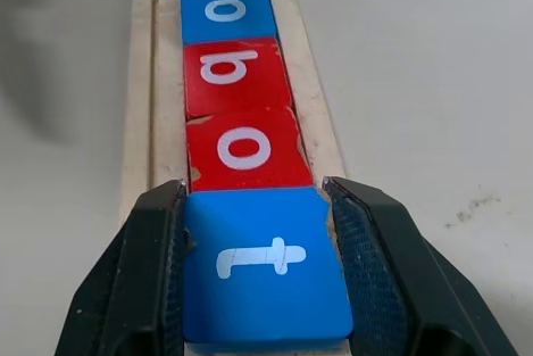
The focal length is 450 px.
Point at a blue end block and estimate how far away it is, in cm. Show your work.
Position in the image: (265, 281)
Edge pixels: (263, 189), (268, 350)
Size in pixels = √((268 - 263)² + (350 - 189)²) = 161 px
Physical size ≈ 3.2 cm
Distance = focal length × physical size / size in pixels = 450 × 3.2 / 161 = 8.9 cm
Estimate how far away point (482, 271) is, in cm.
11.2
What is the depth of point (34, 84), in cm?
15.5
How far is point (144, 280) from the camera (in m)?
0.065
